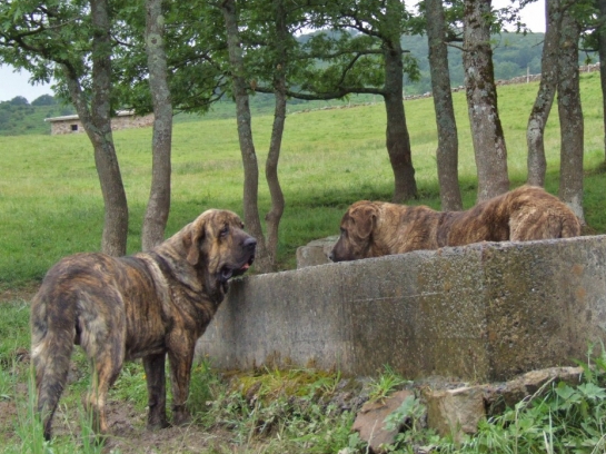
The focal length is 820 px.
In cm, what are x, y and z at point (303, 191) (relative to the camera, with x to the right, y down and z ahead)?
(0, -112, 2630)

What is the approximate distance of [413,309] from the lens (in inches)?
215

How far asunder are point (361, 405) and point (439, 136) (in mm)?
9651

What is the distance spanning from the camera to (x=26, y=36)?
13972mm

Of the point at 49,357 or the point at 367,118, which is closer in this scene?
the point at 49,357

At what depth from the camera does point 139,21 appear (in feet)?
51.8

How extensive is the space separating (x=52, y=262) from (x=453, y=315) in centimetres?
1445

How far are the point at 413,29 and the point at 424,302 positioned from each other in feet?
46.2

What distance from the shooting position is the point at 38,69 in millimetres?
16315

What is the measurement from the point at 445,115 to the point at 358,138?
3051cm

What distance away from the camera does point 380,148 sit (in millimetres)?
38731

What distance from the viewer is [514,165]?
2663 cm

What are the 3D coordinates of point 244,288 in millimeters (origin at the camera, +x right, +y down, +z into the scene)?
(-552, 578, 7687)

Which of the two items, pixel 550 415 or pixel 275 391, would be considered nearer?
pixel 550 415

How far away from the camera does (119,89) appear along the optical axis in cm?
1815

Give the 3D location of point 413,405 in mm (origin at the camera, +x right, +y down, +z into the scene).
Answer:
(677, 1098, 5059)

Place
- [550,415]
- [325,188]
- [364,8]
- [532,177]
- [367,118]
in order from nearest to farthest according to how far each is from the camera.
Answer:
[550,415] < [532,177] < [364,8] < [325,188] < [367,118]

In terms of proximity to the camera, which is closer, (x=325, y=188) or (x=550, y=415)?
(x=550, y=415)

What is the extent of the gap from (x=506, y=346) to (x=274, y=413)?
6.87ft

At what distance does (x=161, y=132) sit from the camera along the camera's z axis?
1282 cm

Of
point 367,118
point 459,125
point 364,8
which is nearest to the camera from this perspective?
point 364,8

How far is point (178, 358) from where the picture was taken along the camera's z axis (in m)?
6.98

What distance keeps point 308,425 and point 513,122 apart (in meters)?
36.4
